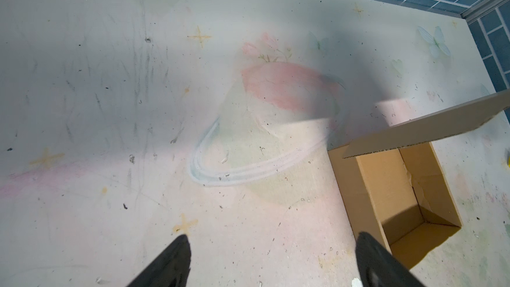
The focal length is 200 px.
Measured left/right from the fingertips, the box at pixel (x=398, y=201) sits 21.3 cm to the right.
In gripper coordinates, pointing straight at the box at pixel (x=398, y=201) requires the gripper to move down.
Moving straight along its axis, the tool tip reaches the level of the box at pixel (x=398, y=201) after 17.4 cm.
